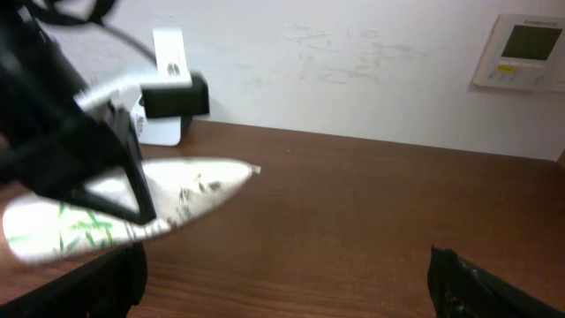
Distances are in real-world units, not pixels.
distance from the spot at (491, 73) to the spot at (229, 300) is roughly 601 millimeters
Between the spot at (432, 216) and the spot at (229, 300), the lens is nearest to the spot at (229, 300).
Between the spot at (491, 73) and the spot at (146, 96), the one that lies farther from the camera is the spot at (491, 73).
